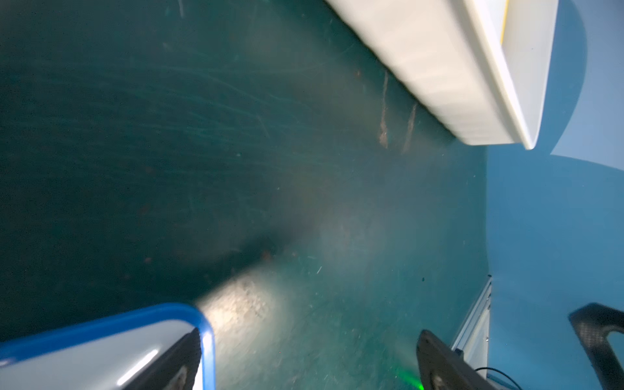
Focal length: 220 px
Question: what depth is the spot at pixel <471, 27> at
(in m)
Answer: Approximately 0.105 meters.

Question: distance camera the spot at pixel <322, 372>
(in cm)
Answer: Estimated at 15.7 centimeters.

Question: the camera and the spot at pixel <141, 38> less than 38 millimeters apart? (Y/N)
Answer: N

